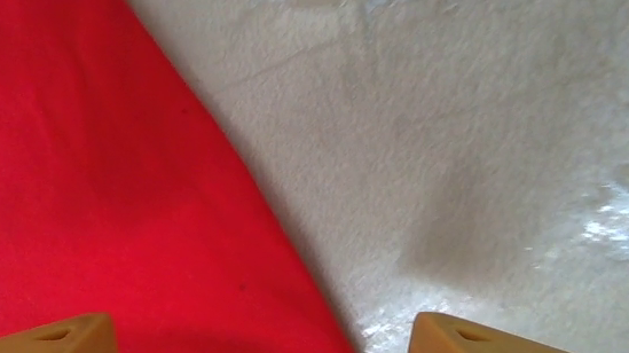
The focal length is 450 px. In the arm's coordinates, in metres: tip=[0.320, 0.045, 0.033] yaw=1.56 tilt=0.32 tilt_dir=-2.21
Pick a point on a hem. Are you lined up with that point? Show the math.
Hem: pixel (228, 186)
Going straight down, the gripper lands at: (287, 279)
Offset right in the picture ≈ -0.015 m
Offset up in the picture ≈ 0.024 m
Picture right, in the arm's axes = (cos(yaw), sin(yaw)) = (cos(1.56), sin(1.56)) = (0.011, 1.000)
Picture up, in the arm's axes = (-sin(yaw), cos(yaw)) = (-1.000, 0.011)
Move = offset right * picture right + offset up * picture up = -0.015 * (0.011, 1.000) + 0.024 * (-1.000, 0.011) = (-0.024, -0.015) m
New position = tip + move = (0.320, 0.045) + (-0.024, -0.015) = (0.296, 0.030) m
Distance to move = sqrt((-0.024)^2 + (-0.015)^2) = 0.028 m
Lined up (within 0.02 m)? 0.028 >= 0.02, so no
